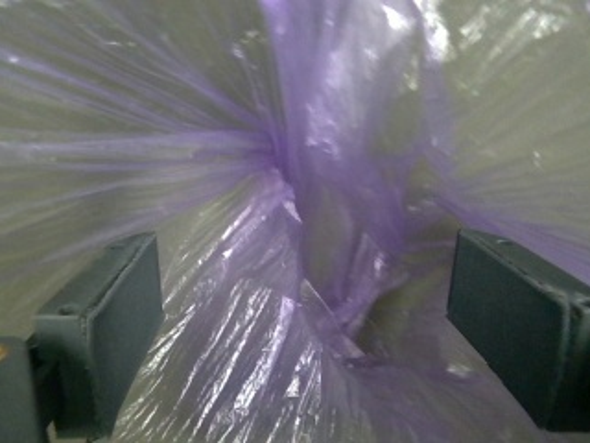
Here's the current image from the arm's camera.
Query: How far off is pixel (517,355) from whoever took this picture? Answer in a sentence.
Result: The depth is 3.1 inches.
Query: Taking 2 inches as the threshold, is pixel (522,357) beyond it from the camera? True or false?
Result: True.
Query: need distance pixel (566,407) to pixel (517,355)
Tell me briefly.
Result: Looks like 0.4 inches.
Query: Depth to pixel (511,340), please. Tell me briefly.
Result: Somewhere near 3.2 inches.
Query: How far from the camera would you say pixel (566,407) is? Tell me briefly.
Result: Roughly 2.7 inches.
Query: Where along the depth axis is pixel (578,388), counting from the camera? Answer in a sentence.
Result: I'd say 2.7 inches.
